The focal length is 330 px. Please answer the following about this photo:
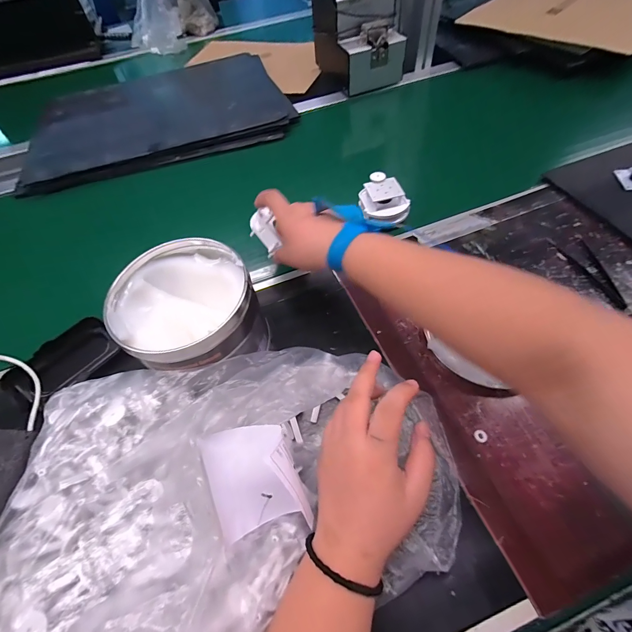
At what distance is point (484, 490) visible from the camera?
285 mm

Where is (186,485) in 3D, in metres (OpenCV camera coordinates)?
(-0.088, 0.115, 0.228)

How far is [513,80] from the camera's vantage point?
726mm

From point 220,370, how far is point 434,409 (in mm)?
202

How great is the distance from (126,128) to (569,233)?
2.558ft

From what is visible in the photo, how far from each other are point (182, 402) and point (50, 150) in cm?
63.0

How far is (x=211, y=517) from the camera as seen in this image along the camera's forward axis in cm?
21.8

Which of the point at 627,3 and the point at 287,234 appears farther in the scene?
the point at 627,3

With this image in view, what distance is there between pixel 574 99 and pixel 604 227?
47.4 cm

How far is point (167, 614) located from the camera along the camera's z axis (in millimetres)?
200

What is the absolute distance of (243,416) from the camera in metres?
0.270

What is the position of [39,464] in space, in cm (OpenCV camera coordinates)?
(-21.9, 11.7, 26.5)

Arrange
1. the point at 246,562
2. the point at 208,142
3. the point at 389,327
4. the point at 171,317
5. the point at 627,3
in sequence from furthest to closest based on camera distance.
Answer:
the point at 627,3
the point at 208,142
the point at 389,327
the point at 171,317
the point at 246,562

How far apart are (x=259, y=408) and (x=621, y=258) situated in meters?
0.455

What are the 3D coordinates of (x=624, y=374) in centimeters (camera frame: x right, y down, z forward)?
(16.9, 3.2, 18.3)

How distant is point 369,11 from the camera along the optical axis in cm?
62.9

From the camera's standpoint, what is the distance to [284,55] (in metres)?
0.851

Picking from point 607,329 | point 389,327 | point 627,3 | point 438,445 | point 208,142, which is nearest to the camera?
point 607,329

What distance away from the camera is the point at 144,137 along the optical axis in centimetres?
62.8

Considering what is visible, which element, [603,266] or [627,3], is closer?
[603,266]

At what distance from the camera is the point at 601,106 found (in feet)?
2.223

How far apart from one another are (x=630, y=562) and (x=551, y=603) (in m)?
0.067
